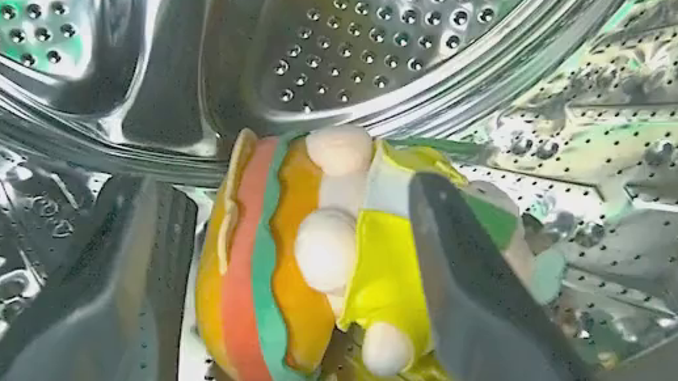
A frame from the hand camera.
From where the picture was taken, point 522,88 is about 0.406 m away.
The range from the camera to point 445,16 is 0.419 m.
Measured from the camera, point 110,93 is 0.417 m away.
distance from point 445,16 to point 164,138 is roughly 0.208 m
From the lens, point 182,17 is about 0.397 m away.
Between point 255,110 and point 37,43, the one more in the foreground is point 37,43.
Measured from the camera, point 164,138 is 0.444 m away.
